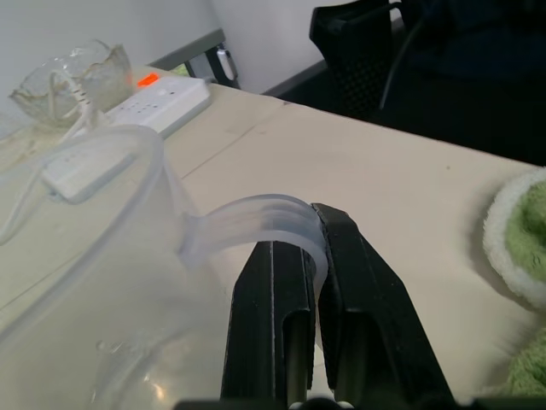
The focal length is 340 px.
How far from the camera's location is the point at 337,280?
63 millimetres

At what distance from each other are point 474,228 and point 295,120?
189 mm

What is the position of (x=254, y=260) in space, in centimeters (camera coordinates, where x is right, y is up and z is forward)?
(-0.3, -1.1, 6.9)

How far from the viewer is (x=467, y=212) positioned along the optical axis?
0.561ft

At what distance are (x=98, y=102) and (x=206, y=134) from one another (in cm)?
18.7

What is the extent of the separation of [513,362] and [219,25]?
0.87 meters

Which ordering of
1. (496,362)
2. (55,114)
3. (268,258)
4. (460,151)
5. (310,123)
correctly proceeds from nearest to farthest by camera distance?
1. (268,258)
2. (496,362)
3. (460,151)
4. (310,123)
5. (55,114)

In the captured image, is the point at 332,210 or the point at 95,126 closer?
the point at 332,210

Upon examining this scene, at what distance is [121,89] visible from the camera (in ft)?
1.48

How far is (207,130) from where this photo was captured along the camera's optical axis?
35.0 cm

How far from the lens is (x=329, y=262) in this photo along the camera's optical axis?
68 mm

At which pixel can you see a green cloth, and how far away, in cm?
(520, 248), 14.2 cm

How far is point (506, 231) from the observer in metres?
0.15

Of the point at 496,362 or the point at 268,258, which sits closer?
the point at 268,258

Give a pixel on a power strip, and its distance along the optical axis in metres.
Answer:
(128, 114), 0.378 metres

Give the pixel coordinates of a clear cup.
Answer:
[102,283]

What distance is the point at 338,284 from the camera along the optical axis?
63 millimetres

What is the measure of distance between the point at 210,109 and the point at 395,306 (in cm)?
36.7

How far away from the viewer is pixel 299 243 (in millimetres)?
71

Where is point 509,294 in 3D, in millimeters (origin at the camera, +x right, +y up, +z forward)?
(97, -36, 136)
